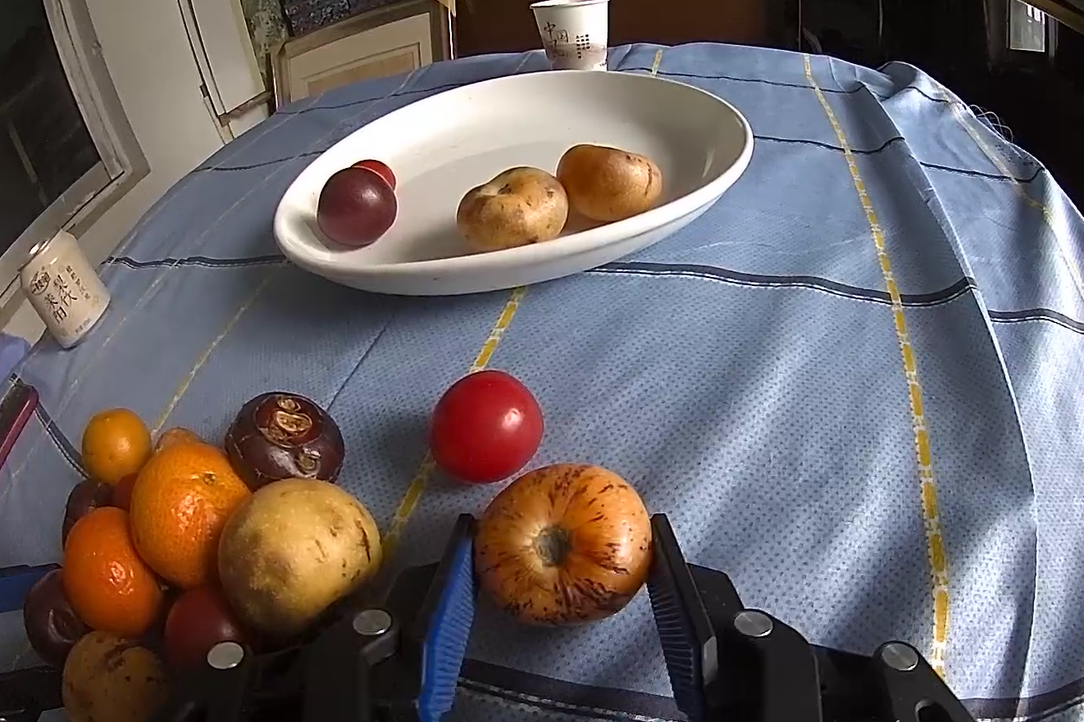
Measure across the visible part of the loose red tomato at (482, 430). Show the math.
Actual span: about 3.3 cm
Edge pixels: (443, 470), (526, 387)
Span in the image = sqrt((526 - 443)^2 + (470 - 387)^2) = 117 px
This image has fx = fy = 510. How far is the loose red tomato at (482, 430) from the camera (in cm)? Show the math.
Depth = focal length * actual span / span in the image = 510 * 3.3 / 117 = 14.4 cm
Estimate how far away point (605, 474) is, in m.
0.11
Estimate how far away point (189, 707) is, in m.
0.05
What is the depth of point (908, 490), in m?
0.13
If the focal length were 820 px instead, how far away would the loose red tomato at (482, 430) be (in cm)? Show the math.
Depth = focal length * actual span / span in the image = 820 * 3.3 / 117 = 23.1 cm
